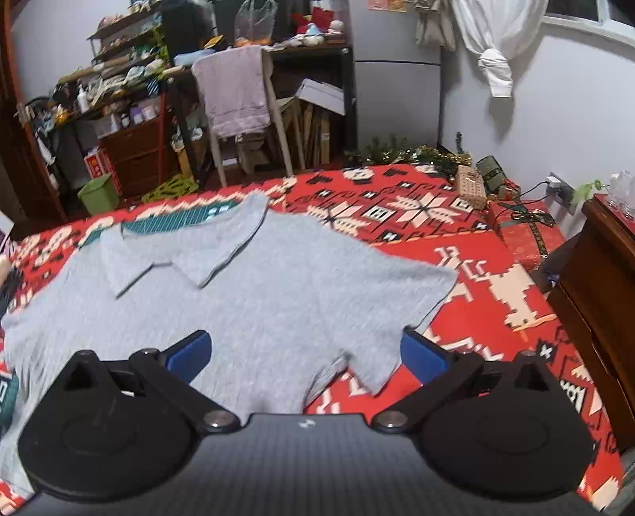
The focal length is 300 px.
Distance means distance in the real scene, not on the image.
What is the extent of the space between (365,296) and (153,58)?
2046mm

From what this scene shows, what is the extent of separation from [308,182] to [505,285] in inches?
13.36

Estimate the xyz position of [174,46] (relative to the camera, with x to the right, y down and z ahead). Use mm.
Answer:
(-748, -1214, 1216)

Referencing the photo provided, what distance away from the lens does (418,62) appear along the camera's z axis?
126.9 centimetres

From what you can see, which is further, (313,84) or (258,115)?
(313,84)

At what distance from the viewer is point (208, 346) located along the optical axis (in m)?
0.121

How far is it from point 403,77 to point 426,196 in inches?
53.39

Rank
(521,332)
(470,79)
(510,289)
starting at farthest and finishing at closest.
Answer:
(470,79) > (510,289) > (521,332)

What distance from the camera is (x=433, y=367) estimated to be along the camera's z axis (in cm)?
9.7

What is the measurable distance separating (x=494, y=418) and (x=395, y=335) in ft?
0.593

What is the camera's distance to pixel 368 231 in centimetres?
35.5

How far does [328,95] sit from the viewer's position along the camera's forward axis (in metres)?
1.457

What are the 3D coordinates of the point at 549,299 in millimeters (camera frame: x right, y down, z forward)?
(637, 104, 568)

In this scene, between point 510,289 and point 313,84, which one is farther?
point 313,84

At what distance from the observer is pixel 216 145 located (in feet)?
4.262

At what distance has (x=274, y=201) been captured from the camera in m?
0.444

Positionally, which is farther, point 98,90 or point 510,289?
point 98,90

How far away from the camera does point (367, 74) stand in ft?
4.337

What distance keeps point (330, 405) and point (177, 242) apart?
0.287m

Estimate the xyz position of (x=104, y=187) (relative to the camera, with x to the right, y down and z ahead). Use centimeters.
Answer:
(-132.2, -47.4, 155.2)

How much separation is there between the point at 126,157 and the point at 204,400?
2086 mm

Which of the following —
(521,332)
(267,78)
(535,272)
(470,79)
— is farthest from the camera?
(470,79)

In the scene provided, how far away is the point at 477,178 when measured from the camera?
1.069 meters
